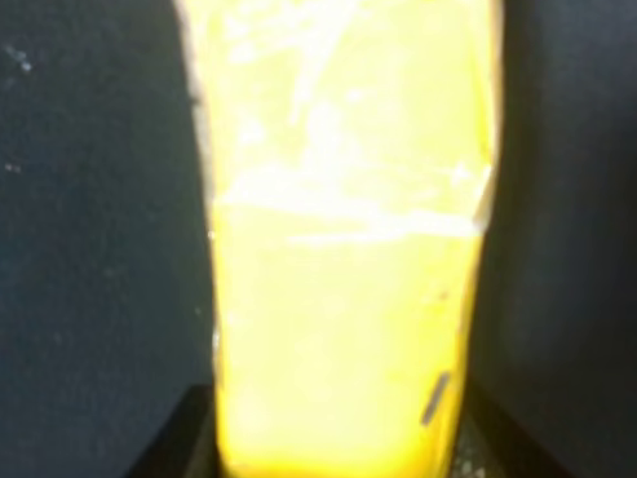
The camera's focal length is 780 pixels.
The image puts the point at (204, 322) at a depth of 5.3 inches.
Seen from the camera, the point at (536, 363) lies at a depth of 5.6 inches.
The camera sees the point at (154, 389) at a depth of 5.5 inches.
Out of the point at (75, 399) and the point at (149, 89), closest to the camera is the point at (149, 89).
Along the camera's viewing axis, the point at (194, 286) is 5.2 inches out.
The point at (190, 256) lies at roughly 5.1 inches from the camera.
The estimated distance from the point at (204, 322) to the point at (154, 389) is 0.6 inches.
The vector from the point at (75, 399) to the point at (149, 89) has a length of 2.3 inches.
